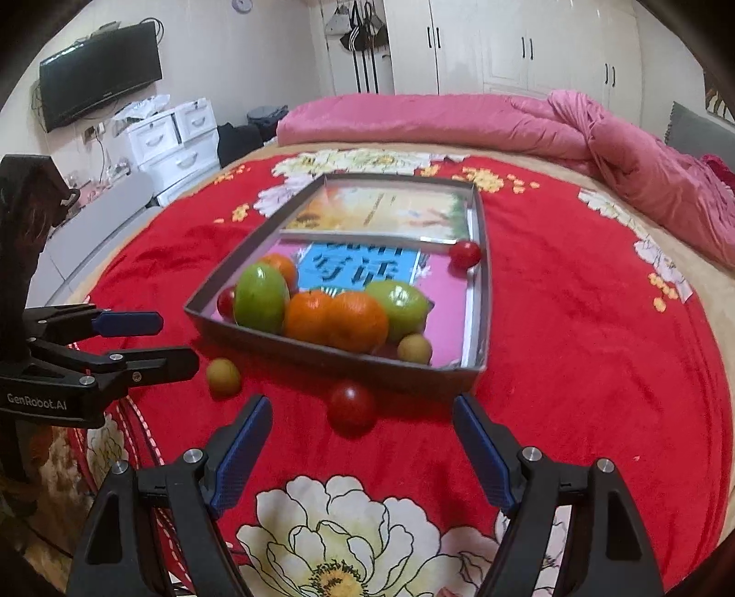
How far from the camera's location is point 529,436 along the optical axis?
13.5 cm

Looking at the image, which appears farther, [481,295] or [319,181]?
[319,181]

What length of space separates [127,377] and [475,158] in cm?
57.2

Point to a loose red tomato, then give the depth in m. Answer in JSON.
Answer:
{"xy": [351, 406], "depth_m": 0.155}

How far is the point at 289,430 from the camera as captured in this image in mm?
161

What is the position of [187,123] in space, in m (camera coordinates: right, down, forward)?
(-0.924, -1.037, 0.980)

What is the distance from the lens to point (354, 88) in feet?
8.016

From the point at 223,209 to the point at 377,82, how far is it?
3186mm

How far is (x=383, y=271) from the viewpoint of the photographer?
0.249m

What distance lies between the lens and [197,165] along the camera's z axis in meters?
1.164

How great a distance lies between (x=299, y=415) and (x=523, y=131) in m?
0.771

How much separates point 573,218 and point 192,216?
0.581 metres

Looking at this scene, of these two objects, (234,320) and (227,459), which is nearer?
(227,459)

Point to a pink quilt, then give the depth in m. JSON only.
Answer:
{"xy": [505, 119], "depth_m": 0.523}

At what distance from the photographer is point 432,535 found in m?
0.110

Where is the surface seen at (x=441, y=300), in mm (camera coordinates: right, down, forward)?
(62, -17, 220)

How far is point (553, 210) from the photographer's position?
29.9 centimetres

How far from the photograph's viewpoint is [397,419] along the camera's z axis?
161 mm

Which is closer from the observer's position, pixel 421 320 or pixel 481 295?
pixel 421 320
